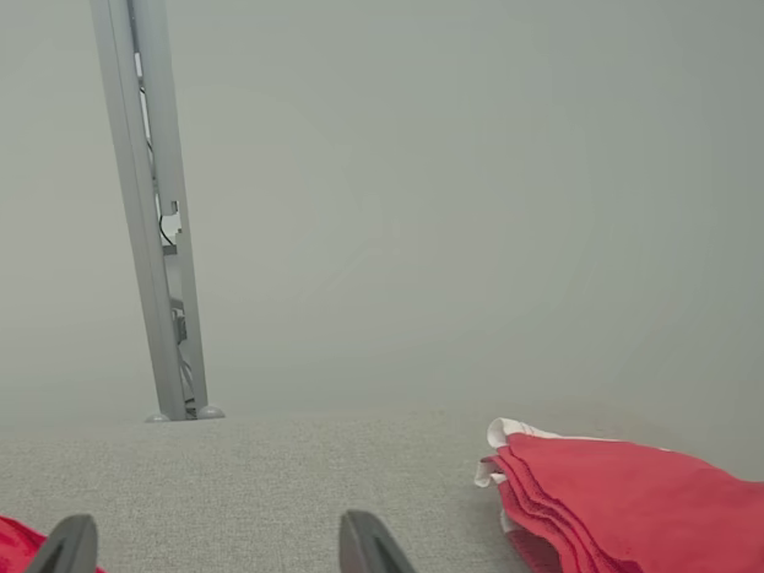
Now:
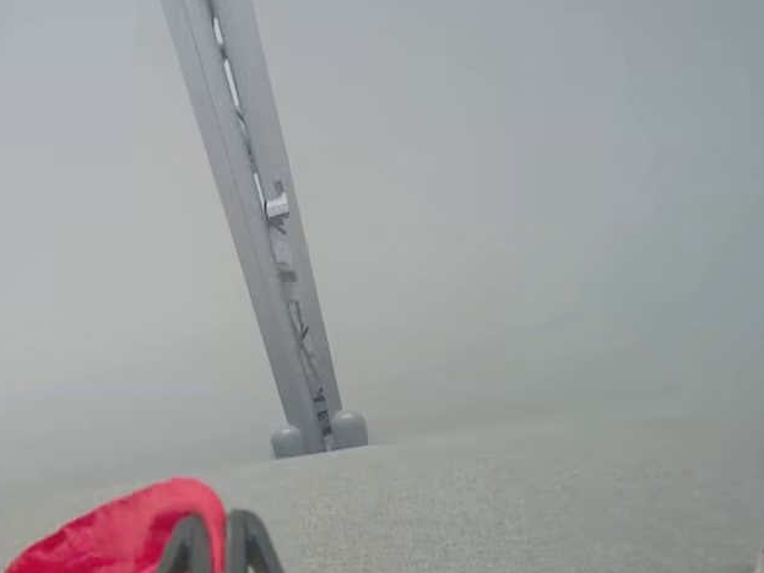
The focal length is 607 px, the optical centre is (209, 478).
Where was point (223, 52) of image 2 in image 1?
[141, 85]
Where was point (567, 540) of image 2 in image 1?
[369, 470]
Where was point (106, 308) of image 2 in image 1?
[3, 285]
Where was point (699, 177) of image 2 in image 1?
[482, 257]
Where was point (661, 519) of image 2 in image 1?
[429, 461]
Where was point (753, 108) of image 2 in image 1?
[521, 214]
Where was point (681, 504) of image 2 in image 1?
[442, 454]
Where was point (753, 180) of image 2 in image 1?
[518, 266]
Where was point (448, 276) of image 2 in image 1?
[301, 304]
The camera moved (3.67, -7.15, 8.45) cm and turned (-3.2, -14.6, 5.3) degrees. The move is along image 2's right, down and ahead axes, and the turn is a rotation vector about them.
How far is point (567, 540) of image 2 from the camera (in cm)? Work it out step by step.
In image 1: (369, 470)
Lens distortion: small
Without the rotation = (369, 470) rotated by (3.2, 14.6, -5.3) degrees = (548, 409)
Disparity in y = 409 - 540 = -131 px
Pixels from centre = 409 - 478 = -69 px
Depth = (focal length × move down - pixels from centre × move ahead) / disparity = (607 × (-7.15) - (-69) × 8.45) / (-131) = (-4340.05 - (-583.05)) / (-131) = -3757 / (-131) = 28.7 cm
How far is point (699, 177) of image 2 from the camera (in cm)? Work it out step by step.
In image 1: (482, 257)
Lens distortion: too large to triangulate
Depth by eye ≈ 51.0 cm
